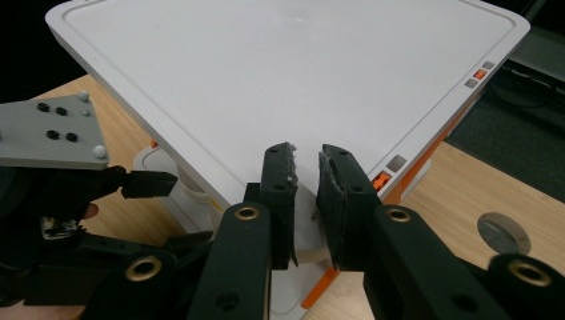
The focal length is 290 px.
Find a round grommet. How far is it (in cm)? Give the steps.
Location: (501, 234)
Edge pixels: (478, 231), (527, 234)
Size in pixels = sqrt((527 - 478)^2 + (234 - 231)^2) = 49 px
True size ≈ 5.0 cm
Distance = focal length * true size / size in pixels = 290 * 5.0 / 49 = 29.6 cm
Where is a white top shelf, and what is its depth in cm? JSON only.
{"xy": [287, 66], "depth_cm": 16.8}
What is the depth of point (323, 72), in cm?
16.5
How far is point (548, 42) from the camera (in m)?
1.123
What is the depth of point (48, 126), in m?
0.131
